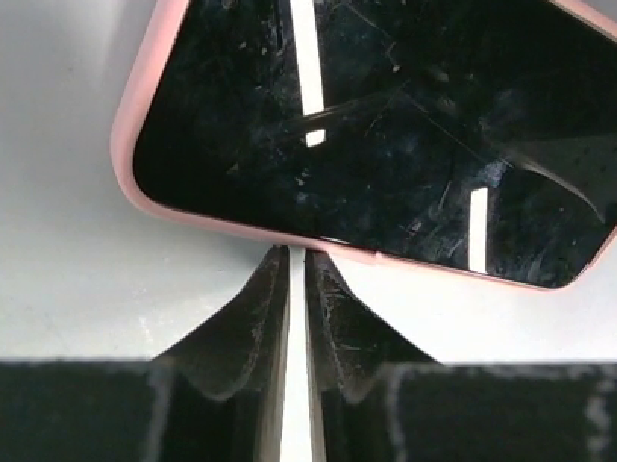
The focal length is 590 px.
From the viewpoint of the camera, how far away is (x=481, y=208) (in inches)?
5.98

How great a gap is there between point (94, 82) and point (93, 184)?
0.022 m

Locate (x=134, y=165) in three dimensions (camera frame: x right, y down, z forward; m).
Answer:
(-0.033, -0.013, 0.111)

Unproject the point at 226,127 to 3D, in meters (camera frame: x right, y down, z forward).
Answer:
(-0.016, -0.020, 0.113)

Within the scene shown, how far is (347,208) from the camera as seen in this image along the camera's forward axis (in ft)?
0.446

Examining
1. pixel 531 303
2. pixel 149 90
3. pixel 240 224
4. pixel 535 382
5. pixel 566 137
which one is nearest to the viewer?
pixel 535 382

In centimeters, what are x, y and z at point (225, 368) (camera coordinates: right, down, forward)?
(-1.0, 1.7, 7.4)

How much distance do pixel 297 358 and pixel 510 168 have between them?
0.263ft

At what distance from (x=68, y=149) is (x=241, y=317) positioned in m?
0.052

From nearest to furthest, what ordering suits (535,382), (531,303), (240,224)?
(535,382) < (240,224) < (531,303)

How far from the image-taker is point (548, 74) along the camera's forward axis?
0.135 metres

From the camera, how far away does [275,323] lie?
10.3cm

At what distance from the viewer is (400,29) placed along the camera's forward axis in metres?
0.115

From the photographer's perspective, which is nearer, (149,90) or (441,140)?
(149,90)

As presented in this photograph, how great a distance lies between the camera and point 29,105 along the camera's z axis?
0.356ft

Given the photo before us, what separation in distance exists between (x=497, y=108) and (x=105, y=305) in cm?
10.3

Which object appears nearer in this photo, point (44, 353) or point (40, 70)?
point (40, 70)

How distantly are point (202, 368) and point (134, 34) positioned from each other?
0.221 ft

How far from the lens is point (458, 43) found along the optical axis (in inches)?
4.79

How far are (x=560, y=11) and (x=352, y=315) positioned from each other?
0.085 metres

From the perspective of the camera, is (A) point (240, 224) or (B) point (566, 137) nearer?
(A) point (240, 224)

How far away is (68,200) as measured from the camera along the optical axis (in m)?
0.122

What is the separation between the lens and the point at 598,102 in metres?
0.146
